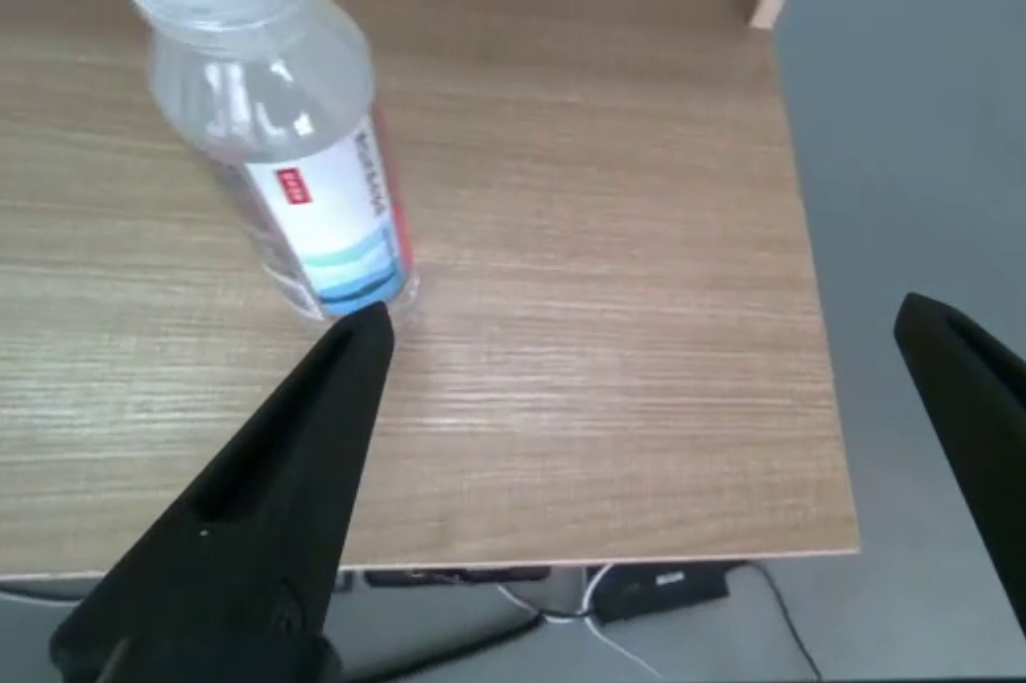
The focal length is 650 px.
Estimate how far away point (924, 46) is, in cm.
159.3
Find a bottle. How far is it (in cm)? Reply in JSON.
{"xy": [262, 67], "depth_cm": 15.3}
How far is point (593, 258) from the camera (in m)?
0.350
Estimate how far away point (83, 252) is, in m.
0.294
